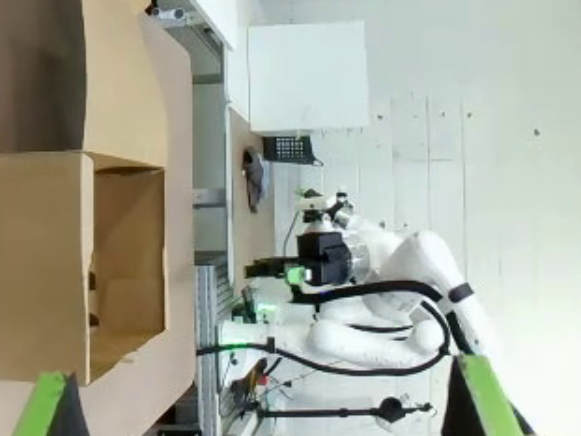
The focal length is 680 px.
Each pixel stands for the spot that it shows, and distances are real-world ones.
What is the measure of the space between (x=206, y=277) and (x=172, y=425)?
51.4 cm

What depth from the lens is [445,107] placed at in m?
3.386

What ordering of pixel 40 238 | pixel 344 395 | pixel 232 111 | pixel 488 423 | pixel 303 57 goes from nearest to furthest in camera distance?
1. pixel 488 423
2. pixel 40 238
3. pixel 232 111
4. pixel 303 57
5. pixel 344 395

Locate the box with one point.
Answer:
(40, 266)

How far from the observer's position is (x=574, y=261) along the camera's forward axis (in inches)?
134.55

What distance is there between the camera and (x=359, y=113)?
2.313m

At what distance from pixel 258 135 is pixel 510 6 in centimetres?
176.8

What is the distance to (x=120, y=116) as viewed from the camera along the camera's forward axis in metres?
0.561

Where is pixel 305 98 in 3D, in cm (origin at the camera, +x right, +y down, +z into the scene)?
(5.5, -41.4, 232.9)

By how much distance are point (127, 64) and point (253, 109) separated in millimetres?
1776

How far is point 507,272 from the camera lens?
3.430 meters

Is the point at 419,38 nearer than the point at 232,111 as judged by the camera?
No

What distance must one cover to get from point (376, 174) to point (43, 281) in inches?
118.43

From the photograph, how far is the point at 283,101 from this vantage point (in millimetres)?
2341

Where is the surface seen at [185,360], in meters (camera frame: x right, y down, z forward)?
(-0.172, 0.240, 1.113)

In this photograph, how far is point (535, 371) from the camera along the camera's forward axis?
3.459 m

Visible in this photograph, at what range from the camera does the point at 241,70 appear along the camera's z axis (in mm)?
2207

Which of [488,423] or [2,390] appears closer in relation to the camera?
[488,423]
